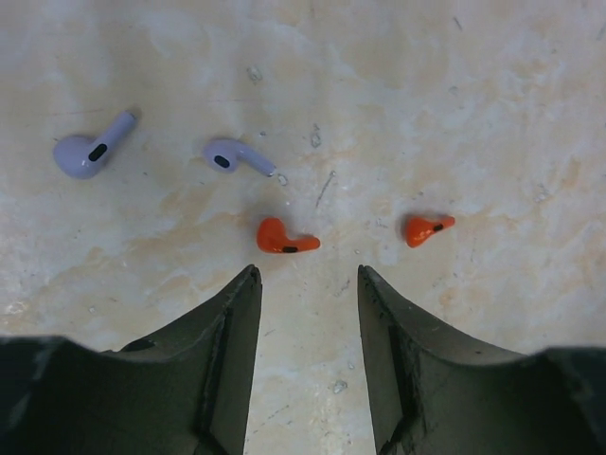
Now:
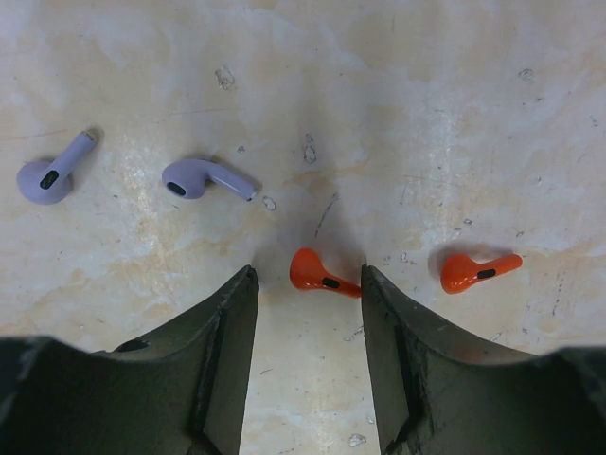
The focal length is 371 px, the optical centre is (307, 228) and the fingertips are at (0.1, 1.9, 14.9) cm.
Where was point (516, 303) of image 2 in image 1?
[450, 254]
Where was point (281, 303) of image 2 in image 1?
[286, 266]
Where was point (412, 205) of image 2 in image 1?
[385, 181]
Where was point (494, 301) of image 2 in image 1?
[437, 253]
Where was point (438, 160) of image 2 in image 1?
[403, 147]
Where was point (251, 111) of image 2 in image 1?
[273, 103]
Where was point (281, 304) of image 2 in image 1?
[286, 267]
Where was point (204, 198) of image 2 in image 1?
[233, 174]
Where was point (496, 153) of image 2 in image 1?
[437, 143]
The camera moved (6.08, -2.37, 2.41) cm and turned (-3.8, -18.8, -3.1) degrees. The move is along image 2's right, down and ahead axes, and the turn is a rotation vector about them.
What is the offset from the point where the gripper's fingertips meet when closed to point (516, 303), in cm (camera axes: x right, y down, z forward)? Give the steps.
Same point in image 1: (450, 254)
Lens distortion: small
Without the rotation = (450, 254) rotated by (3.8, 18.8, 3.1) degrees = (615, 245)
Disparity in x = 615 - 516 = 99 px
Pixels from centre = 615 - 307 = 308 px
Depth = (focal length × move right - pixels from centre × move ahead) / disparity = (371 × 6.08 - 308 × 2.41) / 99 = (2255.68 - 742.28) / 99 = 1513.4 / 99 = 15.3 cm
Right of the camera ≈ 8.7 cm
Down from the camera ≈ 3.2 cm
From the fingertips = (right, down, depth) - fingertips = (8.7, 3.2, 15.3) - (0.1, 1.9, 14.9) = (8.6, 1.3, 0.4) cm
Is that point where the fingertips would close? no
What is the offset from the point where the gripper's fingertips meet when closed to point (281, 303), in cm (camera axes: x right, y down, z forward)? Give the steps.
Same point in image 1: (286, 266)
Lens distortion: small
Without the rotation = (286, 266) rotated by (3.8, 18.8, 3.1) degrees = (409, 244)
Disparity in x = 409 - 281 = 128 px
Pixels from centre = 409 - 307 = 102 px
Depth = (focal length × move right - pixels from centre × move ahead) / disparity = (371 × 6.08 - 102 × 2.41) / 128 = (2255.68 - 245.82) / 128 = 2009.86 / 128 = 15.7 cm
Right of the camera = (x - centre x) × depth / focal length = (281 - 307) × 15.7 / 371 = -1.1 cm
Down from the camera = (y - centre y) × depth / focal length = (303 - 228) × 15.7 / 371 = 3.2 cm
From the fingertips = (right, down, depth) - fingertips = (-1.1, 3.2, 15.7) - (0.1, 1.9, 14.9) = (-1.2, 1.3, 0.8) cm
Is that point where the fingertips would close? maybe
